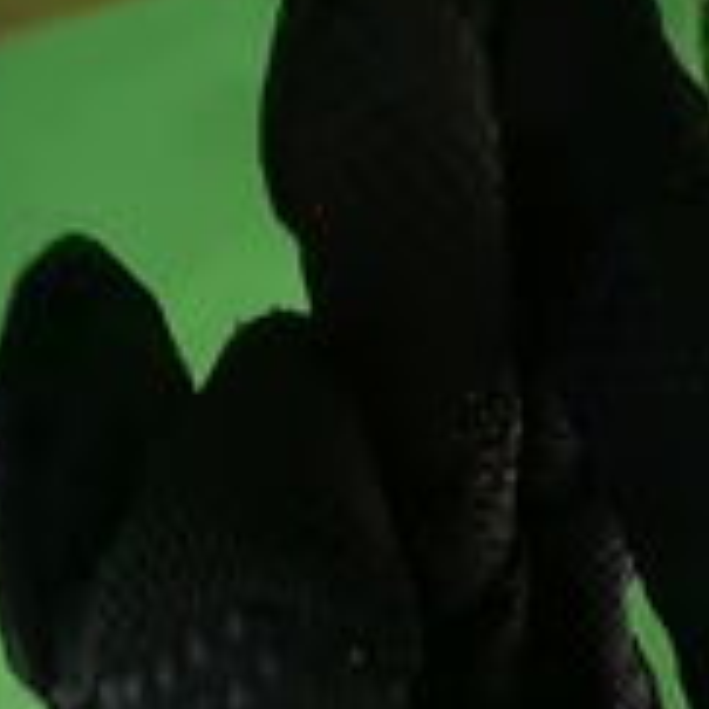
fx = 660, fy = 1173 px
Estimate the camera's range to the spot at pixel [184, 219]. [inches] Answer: Looks like 48.6 inches.
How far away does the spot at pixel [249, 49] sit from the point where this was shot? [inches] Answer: Roughly 48.3 inches from the viewpoint.
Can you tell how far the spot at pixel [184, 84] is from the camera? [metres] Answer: It's roughly 1.221 metres from the lens.
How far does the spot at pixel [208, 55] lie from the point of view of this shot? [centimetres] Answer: 122.1 centimetres.
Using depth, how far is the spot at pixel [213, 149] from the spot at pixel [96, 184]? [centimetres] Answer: Somewhere around 21.1 centimetres.
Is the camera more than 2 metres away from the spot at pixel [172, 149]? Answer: nope
